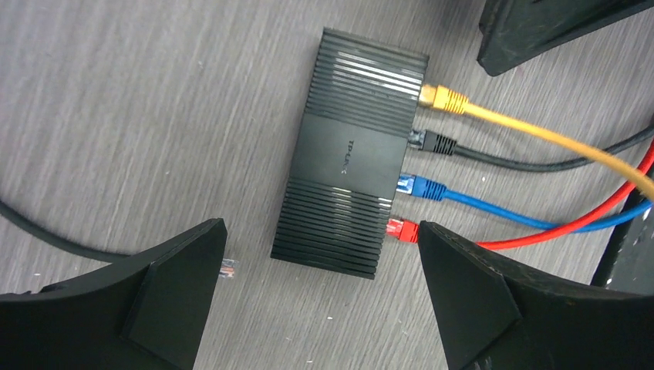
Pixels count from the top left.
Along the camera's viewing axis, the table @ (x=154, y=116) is 8.4 inches out.
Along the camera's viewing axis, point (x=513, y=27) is 5.9 inches out.
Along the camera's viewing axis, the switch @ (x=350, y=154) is 7.8 inches out.
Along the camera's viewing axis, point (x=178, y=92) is 8.4 inches out.
